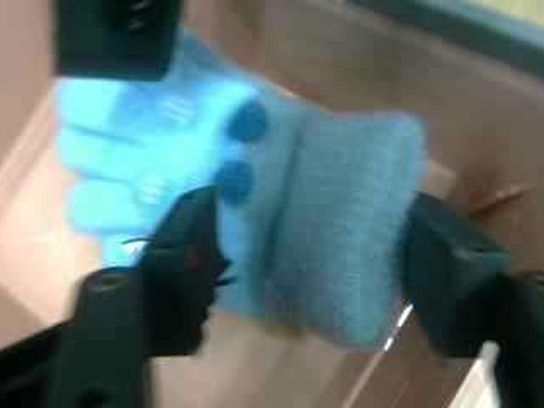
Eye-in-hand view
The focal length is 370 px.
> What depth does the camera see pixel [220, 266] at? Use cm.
9.9 centimeters
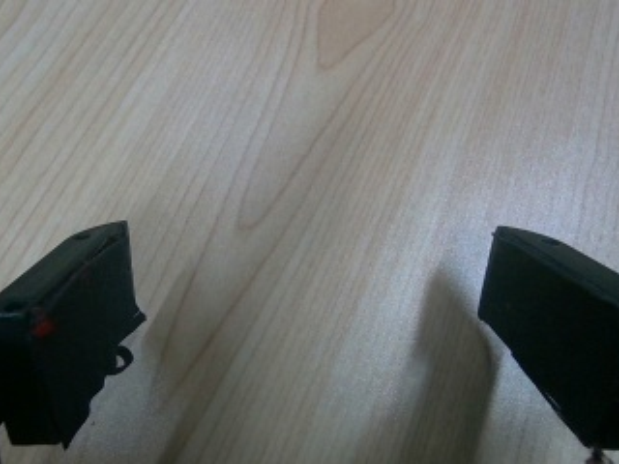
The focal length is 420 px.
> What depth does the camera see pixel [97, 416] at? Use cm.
9.5 centimeters
